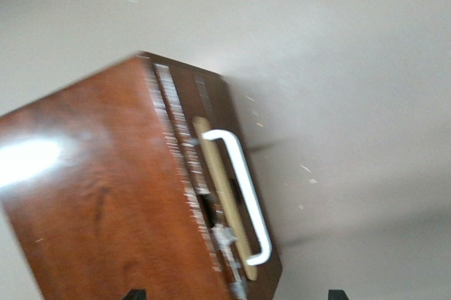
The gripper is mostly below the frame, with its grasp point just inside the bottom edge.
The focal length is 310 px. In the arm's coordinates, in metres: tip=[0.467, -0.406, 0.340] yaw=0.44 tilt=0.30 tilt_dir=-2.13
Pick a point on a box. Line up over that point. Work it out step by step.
Box: pixel (104, 225)
Going straight down, the gripper lands at: (305, 167)
Gap right in the picture ≈ -0.203 m
Gap up in the picture ≈ -0.030 m
Picture right, in the arm's axes = (cos(yaw), sin(yaw)) = (cos(0.44), sin(0.44)) = (0.905, 0.426)
Picture up, in the arm's axes = (-sin(yaw), cos(yaw)) = (-0.426, 0.905)
Move = gap right · picture right + gap up · picture up = -0.203 · (0.905, 0.426) + (-0.030) · (-0.426, 0.905) = (-0.171, -0.114) m
Goal = tip + move = (0.467, -0.406) + (-0.171, -0.114) = (0.296, -0.520) m
Length of the move = √((-0.171)² + (-0.114)²) = 0.206 m
Already lined up (within 0.02 m)? 0.206 ≥ 0.02, so no
